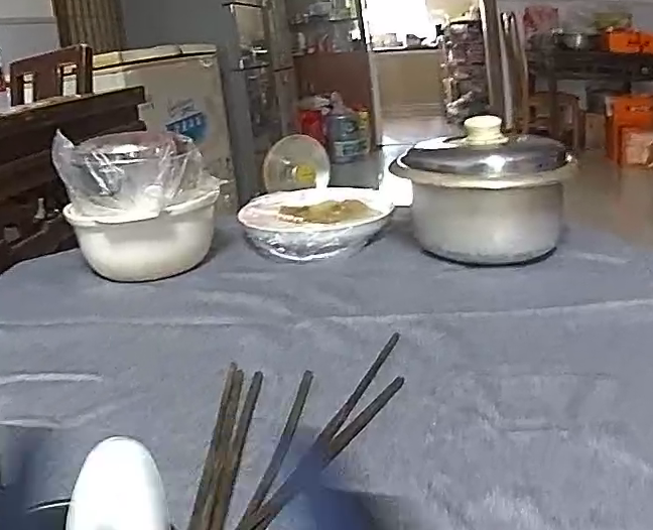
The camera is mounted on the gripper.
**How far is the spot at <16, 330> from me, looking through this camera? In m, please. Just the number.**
0.544

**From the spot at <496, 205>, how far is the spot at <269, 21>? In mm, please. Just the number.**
3568

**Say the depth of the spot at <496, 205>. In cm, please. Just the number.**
60.8

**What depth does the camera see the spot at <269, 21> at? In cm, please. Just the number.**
380.2

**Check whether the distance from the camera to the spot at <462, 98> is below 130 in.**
No.

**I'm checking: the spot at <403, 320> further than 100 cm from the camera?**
No.

